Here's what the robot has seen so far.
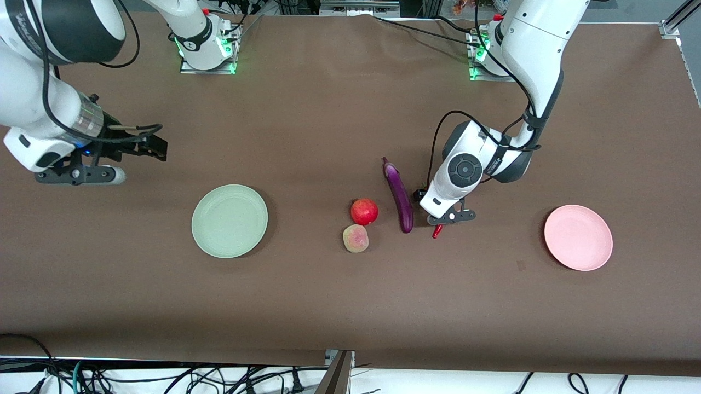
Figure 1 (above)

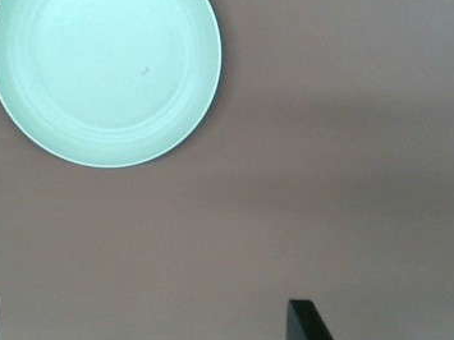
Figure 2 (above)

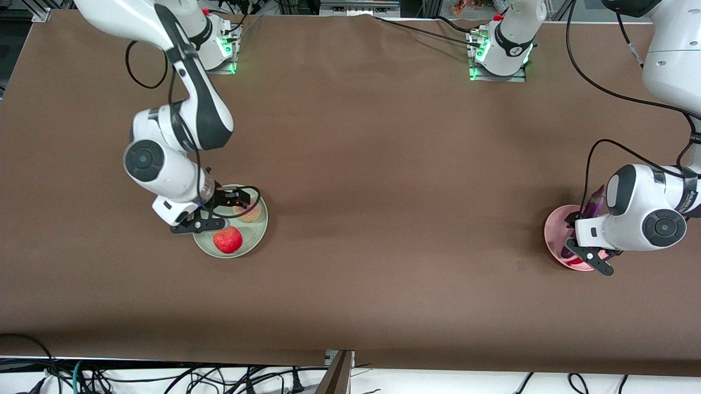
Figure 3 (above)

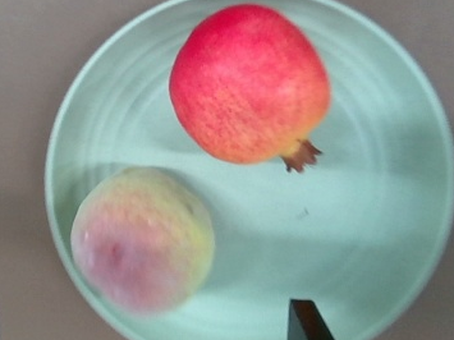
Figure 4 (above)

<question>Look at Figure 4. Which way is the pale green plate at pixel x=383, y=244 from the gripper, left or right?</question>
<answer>Right.</answer>
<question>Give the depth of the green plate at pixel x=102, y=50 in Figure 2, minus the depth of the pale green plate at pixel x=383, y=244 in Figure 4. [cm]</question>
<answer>20.7 cm.</answer>
